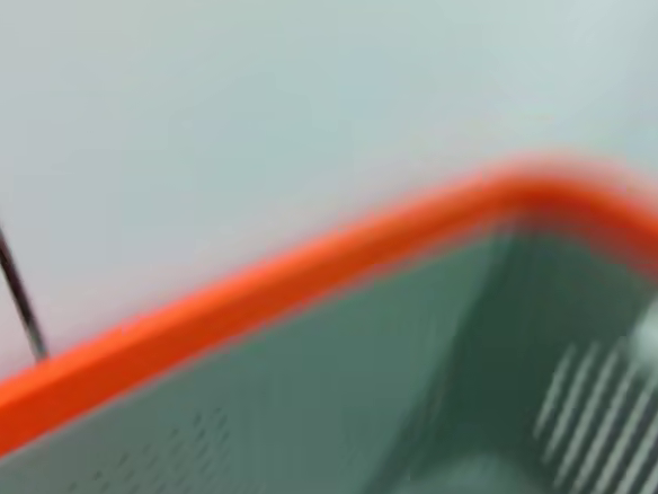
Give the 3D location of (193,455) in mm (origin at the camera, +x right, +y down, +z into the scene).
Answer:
(-58, 89, 294)

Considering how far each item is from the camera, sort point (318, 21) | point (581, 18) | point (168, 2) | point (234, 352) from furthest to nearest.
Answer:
1. point (581, 18)
2. point (234, 352)
3. point (318, 21)
4. point (168, 2)

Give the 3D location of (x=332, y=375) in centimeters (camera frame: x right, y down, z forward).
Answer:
(0.2, 6.0, 31.8)

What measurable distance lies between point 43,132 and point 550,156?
0.258m

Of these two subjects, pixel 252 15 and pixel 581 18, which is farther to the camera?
pixel 581 18

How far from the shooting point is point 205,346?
260mm

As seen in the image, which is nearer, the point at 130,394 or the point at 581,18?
the point at 130,394

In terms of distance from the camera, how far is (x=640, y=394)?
12.72 inches

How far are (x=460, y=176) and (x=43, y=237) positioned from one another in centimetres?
19.0

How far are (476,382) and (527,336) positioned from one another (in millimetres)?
44

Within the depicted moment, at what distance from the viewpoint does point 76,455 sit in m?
0.255

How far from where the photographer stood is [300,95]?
0.244 metres

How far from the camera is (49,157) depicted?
0.663ft

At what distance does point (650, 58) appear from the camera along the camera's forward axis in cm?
37.0

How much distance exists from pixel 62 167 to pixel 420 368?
0.213m

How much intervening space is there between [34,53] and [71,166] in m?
0.036

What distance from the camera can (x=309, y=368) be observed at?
306 millimetres

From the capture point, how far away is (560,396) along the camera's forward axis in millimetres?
361

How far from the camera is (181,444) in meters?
0.286

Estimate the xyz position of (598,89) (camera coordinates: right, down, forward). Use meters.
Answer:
(0.139, -0.081, 0.357)

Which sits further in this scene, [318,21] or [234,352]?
[234,352]

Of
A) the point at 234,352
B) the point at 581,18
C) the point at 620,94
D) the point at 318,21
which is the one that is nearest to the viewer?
the point at 318,21

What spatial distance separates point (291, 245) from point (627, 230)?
145 millimetres
